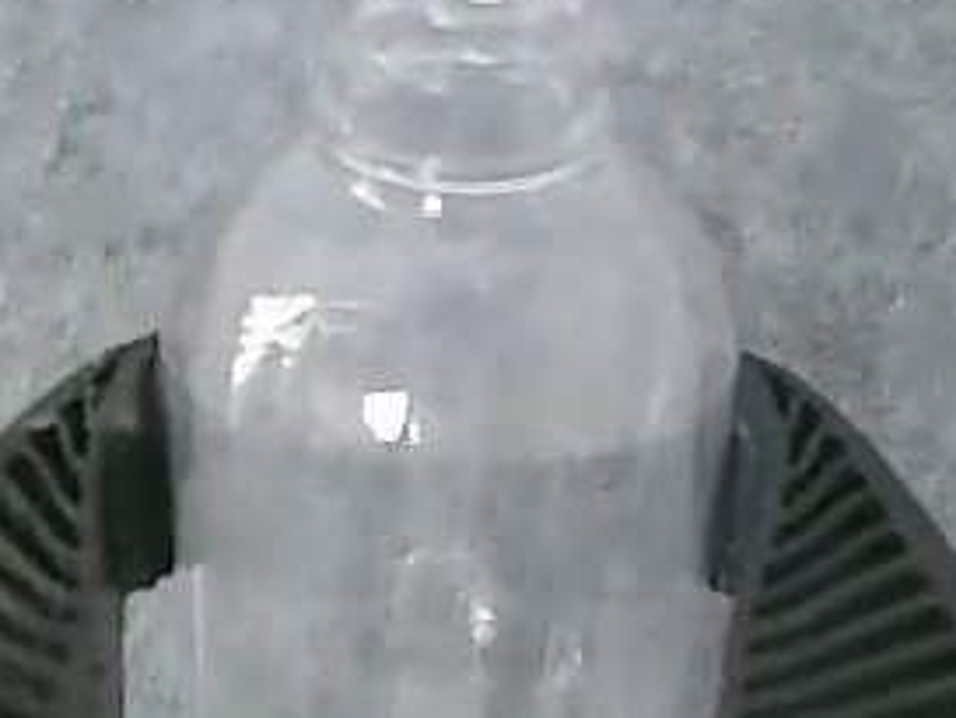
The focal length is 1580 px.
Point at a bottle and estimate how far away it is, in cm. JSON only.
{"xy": [453, 344], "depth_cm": 12.2}
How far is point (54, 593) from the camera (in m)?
0.103
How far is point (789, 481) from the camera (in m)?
0.116
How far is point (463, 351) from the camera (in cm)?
12.2
